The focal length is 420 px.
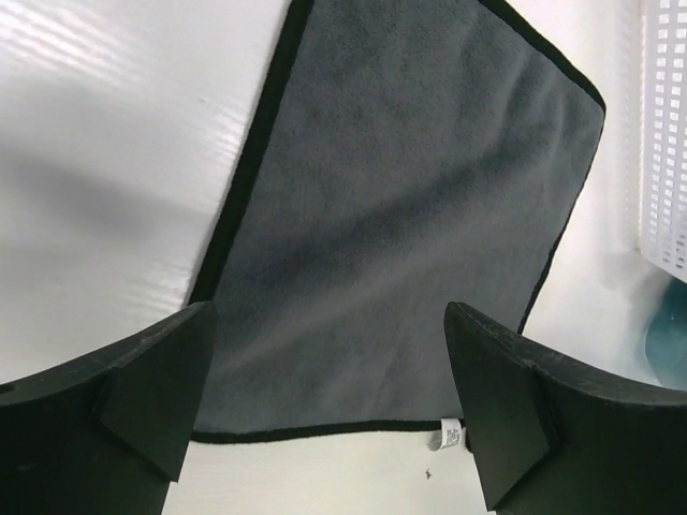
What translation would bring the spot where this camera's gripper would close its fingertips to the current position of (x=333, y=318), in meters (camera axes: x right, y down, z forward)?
(-0.002, 0.016, 0.098)

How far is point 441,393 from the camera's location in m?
0.332

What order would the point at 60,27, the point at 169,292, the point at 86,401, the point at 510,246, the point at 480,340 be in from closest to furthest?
the point at 86,401 → the point at 480,340 → the point at 60,27 → the point at 169,292 → the point at 510,246

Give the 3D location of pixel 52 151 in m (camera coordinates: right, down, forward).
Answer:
(-0.107, -0.041, 0.151)

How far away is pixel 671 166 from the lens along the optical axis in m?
0.367

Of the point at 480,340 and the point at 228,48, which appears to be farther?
the point at 228,48

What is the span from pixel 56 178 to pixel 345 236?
13.4 centimetres

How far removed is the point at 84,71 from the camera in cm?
15.0

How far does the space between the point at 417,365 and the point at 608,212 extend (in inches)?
9.73

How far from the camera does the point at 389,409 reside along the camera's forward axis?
0.992ft

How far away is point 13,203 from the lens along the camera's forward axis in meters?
0.150

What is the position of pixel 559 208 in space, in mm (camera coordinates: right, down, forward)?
(176, -45, 344)

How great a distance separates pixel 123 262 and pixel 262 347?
8.4 centimetres

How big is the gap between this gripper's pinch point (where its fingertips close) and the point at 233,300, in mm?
78

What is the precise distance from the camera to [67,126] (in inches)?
5.96

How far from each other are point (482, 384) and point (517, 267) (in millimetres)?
250

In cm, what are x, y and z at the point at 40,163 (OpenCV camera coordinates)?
(-11.1, -3.6, 15.1)

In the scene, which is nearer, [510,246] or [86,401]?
[86,401]

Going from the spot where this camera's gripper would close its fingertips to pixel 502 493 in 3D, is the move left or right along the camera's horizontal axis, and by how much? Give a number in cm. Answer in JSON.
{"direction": "right", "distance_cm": 4.2}

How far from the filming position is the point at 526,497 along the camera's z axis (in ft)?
0.278

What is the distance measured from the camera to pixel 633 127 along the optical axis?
0.370m

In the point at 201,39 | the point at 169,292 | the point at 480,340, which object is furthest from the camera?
the point at 169,292

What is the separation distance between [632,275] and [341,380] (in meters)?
0.387

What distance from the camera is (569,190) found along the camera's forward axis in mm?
344

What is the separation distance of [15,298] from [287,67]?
0.146 meters

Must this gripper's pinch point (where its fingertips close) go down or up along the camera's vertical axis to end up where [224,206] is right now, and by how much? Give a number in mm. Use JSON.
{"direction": "up", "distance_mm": 42}

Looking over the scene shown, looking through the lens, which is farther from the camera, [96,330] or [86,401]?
[96,330]
